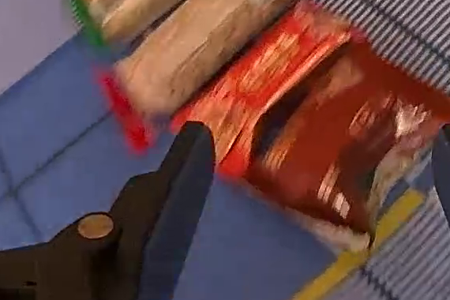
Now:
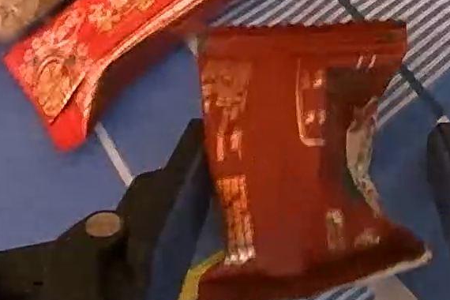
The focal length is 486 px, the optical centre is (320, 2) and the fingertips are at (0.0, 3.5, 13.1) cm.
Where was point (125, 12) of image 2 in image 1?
[267, 75]
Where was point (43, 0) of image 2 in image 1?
[197, 77]
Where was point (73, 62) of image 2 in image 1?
[232, 118]
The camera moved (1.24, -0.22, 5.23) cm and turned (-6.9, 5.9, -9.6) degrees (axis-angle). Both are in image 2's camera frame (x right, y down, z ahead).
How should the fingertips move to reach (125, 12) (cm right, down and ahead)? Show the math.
Match in image 1: (267, 75)
Lens distortion: too large to triangulate
Estimated depth ≈ 12.0 cm
Right of the camera ≈ -5.1 cm
Down from the camera ≈ 0.2 cm
From the fingertips = (right, down, depth) - fingertips = (-5.1, 0.2, 12.0) - (0.0, 3.5, 13.1) = (-5.1, -3.3, -1.1) cm
Is that point where the fingertips would close? no
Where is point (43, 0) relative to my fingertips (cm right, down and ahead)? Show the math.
Match in image 1: (197, 77)
Lens distortion: too large to triangulate
Estimated depth ≈ 12.0 cm
Right of the camera ≈ -7.8 cm
Down from the camera ≈ -0.1 cm
From the fingertips = (right, down, depth) - fingertips = (-7.8, -0.1, 12.0) - (0.0, 3.5, 13.1) = (-7.8, -3.6, -1.1) cm
Is that point where the fingertips would close? no
